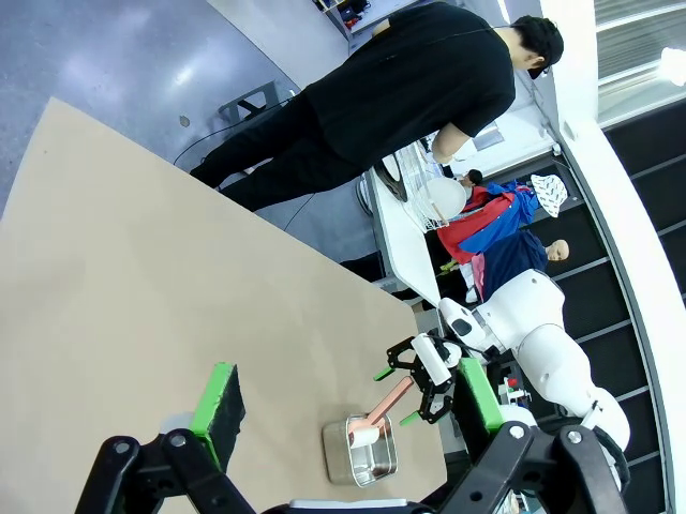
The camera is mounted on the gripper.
How far is the point at <399, 318> beyond the point at <230, 277> as seen from the camera? Tell me briefly. by 23.1 inches
what's the real distance the table near <130, 278> to the point at <310, 172>
Tell me briefly. Somewhere around 33.7 inches.
What's the depth of the table near <130, 278> in this frame? Tell me briefly. The depth is 15.7 inches.
